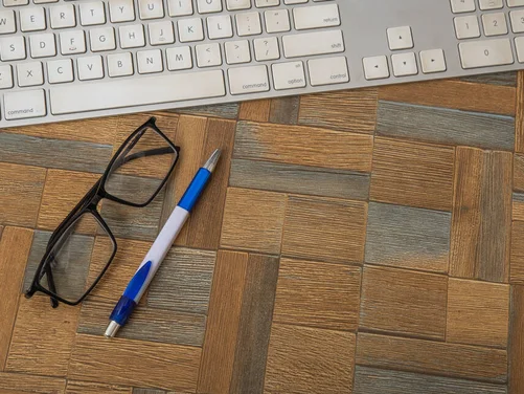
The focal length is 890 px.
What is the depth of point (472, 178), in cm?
57.7
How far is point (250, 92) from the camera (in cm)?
58.3
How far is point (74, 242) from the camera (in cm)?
56.0
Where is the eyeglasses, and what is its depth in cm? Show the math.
Position in the image: (90, 228)
Edges: (48, 293), (161, 132)
Apparent size = sqrt((161 - 48)**2 + (293 - 132)**2) = 197 px
Actual size ~ 12.4 cm
Depth = focal length * actual size / apparent size = 890 * 12.4 / 197 = 56.0 cm
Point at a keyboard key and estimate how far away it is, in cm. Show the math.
Position in the image: (136, 91)
Edges: (50, 102), (224, 83)
Apparent size = sqrt((224 - 50)**2 + (102 - 83)**2) = 175 px
Actual size ~ 11.4 cm
Depth = focal length * actual size / apparent size = 890 * 11.4 / 175 = 58.0 cm
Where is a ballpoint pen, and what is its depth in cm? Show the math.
Position in the image: (159, 247)
Edges: (107, 335), (218, 149)
Apparent size = sqrt((218 - 107)**2 + (335 - 149)**2) = 217 px
Actual size ~ 13.5 cm
Depth = focal length * actual size / apparent size = 890 * 13.5 / 217 = 55.4 cm
